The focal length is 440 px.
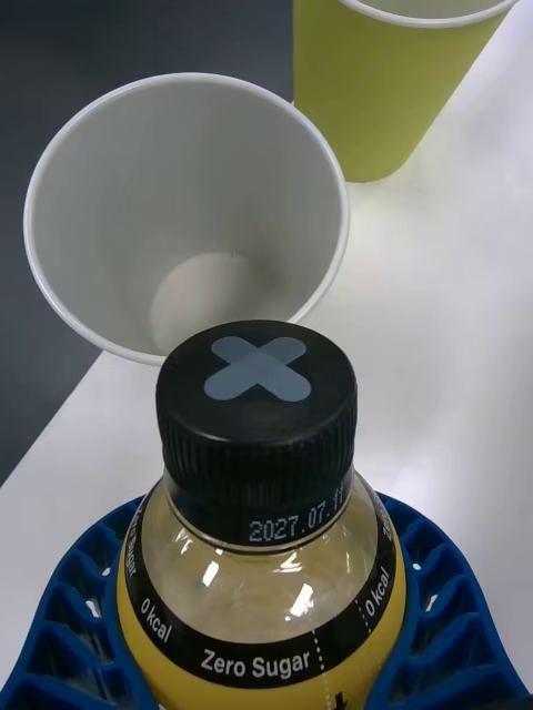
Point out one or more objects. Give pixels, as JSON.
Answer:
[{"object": "glossy yellow plastic bottle", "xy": [261, 533]}]

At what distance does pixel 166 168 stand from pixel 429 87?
24.5cm

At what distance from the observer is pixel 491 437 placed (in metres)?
0.48

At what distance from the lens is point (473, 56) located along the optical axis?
1.227 feet

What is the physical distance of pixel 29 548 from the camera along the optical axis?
0.44 metres

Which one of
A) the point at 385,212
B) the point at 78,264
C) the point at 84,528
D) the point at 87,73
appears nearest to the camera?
the point at 78,264

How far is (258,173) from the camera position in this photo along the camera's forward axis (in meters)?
0.37

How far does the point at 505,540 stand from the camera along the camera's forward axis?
455 mm

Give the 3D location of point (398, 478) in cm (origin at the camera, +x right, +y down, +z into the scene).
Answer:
(14.3, 13.0, 46.6)

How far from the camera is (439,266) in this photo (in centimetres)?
52.1

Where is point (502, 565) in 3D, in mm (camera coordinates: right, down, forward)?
(247, 216, 450)

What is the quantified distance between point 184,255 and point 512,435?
41.8 cm

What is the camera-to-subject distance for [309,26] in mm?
368

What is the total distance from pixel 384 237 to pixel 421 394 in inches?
7.59

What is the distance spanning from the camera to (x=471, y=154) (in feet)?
1.83

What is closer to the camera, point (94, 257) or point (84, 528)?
point (94, 257)

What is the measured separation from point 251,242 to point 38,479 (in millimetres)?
340

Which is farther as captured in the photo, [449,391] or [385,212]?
[385,212]
